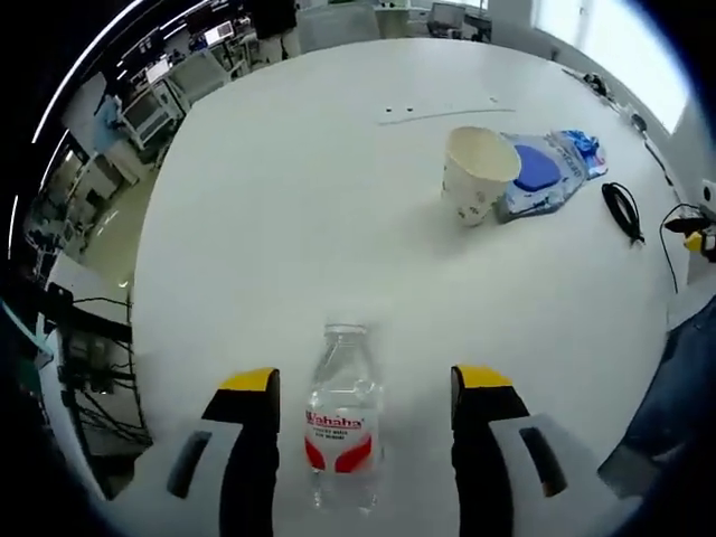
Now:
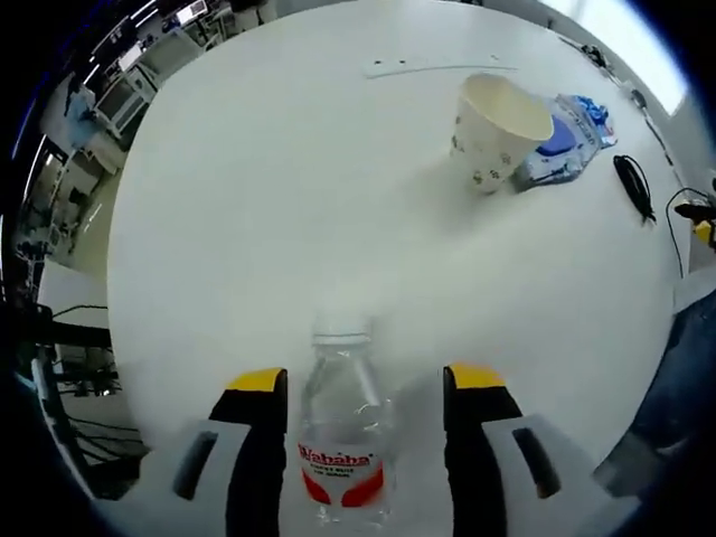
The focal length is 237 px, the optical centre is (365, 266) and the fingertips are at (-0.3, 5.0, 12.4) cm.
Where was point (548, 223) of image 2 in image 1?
[528, 249]
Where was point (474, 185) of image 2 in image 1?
[460, 219]
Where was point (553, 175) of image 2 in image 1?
[534, 207]
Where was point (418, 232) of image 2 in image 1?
[413, 257]
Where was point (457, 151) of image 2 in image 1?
[445, 192]
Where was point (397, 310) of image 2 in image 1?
[391, 324]
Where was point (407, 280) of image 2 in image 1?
[401, 297]
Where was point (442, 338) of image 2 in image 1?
[432, 351]
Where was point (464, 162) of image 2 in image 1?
[450, 201]
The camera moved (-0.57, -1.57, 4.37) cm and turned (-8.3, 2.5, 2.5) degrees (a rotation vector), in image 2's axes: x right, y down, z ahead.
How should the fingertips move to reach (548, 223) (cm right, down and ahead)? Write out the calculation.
In image 1: (528, 249)
Lens distortion: too large to triangulate
Depth ≈ 16.3 cm
Right of the camera ≈ 16.5 cm
Down from the camera ≈ -3.9 cm
Offset = (right, down, depth) − fingertips = (16.5, -3.9, 16.3) − (-0.3, 5.0, 12.4) = (16.8, -8.9, 3.9) cm
Between the fingers? no
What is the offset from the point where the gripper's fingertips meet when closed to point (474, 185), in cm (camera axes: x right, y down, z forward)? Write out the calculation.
In image 1: (460, 219)
Lens distortion: too large to triangulate
Depth ≈ 16.2 cm
Right of the camera ≈ 8.5 cm
Down from the camera ≈ -6.3 cm
Offset = (right, down, depth) − fingertips = (8.5, -6.3, 16.2) − (-0.3, 5.0, 12.4) = (8.8, -11.3, 3.8) cm
Between the fingers? no
